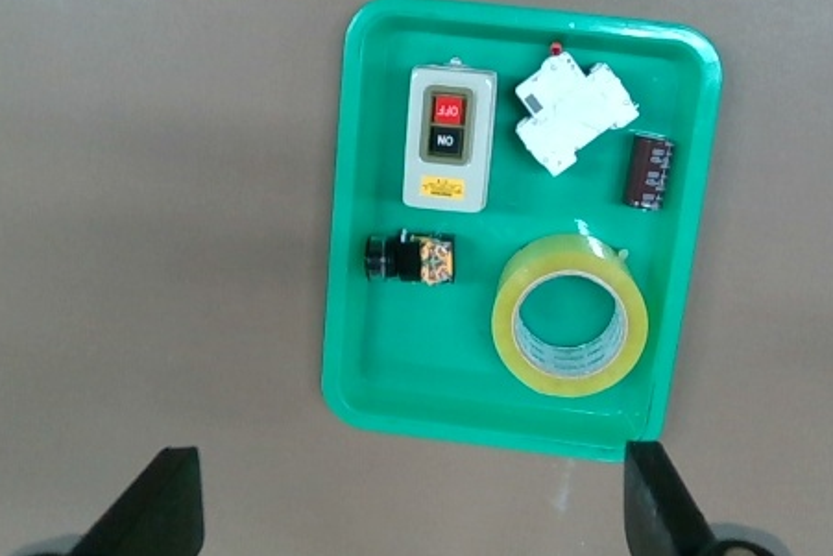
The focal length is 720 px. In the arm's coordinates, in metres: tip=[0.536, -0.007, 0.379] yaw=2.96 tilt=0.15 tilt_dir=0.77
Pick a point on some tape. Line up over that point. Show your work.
Tape: at (569, 372)
Spot straight below the gripper: (491, 171)
Error right in the image ≈ 0.057 m
Error up in the image ≈ -0.152 m
Image right, in the arm's axes = (cos(yaw), sin(yaw)) = (cos(2.96), sin(2.96)) = (-0.984, 0.181)
Image up, in the arm's axes = (-sin(yaw), cos(yaw)) = (-0.181, -0.984)
Move = error right * image right + error up * image up = 0.057 * (-0.984, 0.181) + (-0.152) * (-0.181, -0.984) = (-0.029, 0.160) m
New position = tip + move = (0.536, -0.007) + (-0.029, 0.160) = (0.507, 0.153) m
Distance to move = sqrt((-0.029)^2 + 0.160^2) = 0.163 m
Already lined up (within 0.02 m)? 0.163 >= 0.02, so no
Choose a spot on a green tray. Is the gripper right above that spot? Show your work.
Green tray: at (412, 364)
Spot straight below the gripper: (491, 171)
Error right in the image ≈ -0.067 m
Error up in the image ≈ -0.166 m
Image right, in the arm's axes = (cos(yaw), sin(yaw)) = (cos(2.96), sin(2.96)) = (-0.984, 0.181)
Image up, in the arm's axes = (-sin(yaw), cos(yaw)) = (-0.181, -0.984)
Move = error right * image right + error up * image up = -0.067 * (-0.984, 0.181) + (-0.166) * (-0.181, -0.984) = (0.096, 0.151) m
New position = tip + move = (0.536, -0.007) + (0.096, 0.151) = (0.632, 0.144) m
Distance to move = sqrt(0.096^2 + 0.151^2) = 0.179 m
Lined up (within 0.02 m)? 0.179 >= 0.02, so no
